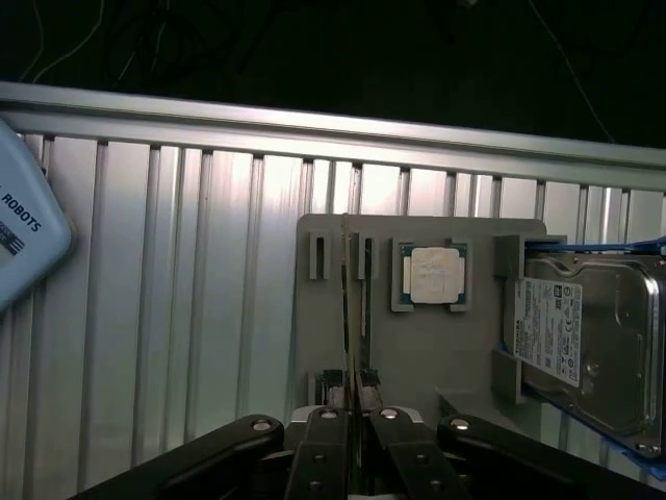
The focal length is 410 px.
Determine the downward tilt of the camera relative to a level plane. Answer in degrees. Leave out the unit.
84
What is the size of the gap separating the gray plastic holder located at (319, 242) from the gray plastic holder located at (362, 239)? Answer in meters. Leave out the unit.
0.019
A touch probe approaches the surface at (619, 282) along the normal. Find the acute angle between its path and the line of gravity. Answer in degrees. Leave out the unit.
89
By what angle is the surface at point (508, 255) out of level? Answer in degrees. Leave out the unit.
90
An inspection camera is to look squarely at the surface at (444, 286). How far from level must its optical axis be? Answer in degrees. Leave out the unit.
89
